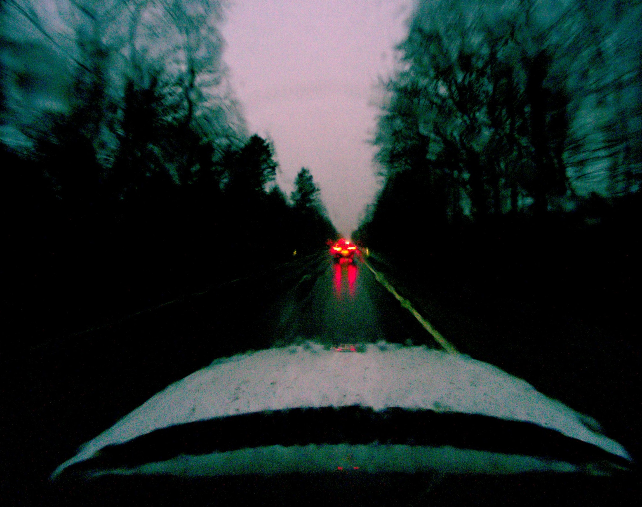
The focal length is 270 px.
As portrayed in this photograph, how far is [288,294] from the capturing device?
8.45 m

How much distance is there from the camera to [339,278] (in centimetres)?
2174

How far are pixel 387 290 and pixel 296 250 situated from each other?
24.6m

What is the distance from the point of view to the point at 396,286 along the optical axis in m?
9.51

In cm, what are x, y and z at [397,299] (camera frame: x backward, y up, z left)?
(-757, -129, -218)

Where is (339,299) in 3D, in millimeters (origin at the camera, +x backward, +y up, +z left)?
(-7336, -1215, -515)

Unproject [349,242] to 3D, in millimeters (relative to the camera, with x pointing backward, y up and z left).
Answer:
(-21521, 868, -2300)

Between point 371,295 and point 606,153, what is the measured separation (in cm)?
1035

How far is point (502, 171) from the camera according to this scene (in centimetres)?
1547

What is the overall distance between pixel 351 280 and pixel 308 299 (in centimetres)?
1430

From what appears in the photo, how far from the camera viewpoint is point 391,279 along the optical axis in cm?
1140

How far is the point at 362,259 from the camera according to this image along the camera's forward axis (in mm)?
21533

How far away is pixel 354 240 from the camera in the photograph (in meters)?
21.5

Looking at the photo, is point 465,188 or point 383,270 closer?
point 383,270

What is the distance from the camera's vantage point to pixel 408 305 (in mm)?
6538

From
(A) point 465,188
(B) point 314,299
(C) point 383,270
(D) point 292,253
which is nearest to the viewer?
(B) point 314,299

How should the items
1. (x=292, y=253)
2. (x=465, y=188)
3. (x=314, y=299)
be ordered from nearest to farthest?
(x=314, y=299) → (x=465, y=188) → (x=292, y=253)

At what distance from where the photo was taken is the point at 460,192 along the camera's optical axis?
21509mm

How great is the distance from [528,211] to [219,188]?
2403cm

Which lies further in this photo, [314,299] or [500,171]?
[500,171]

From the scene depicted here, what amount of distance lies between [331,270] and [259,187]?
1039 cm

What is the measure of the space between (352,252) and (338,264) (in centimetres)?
150
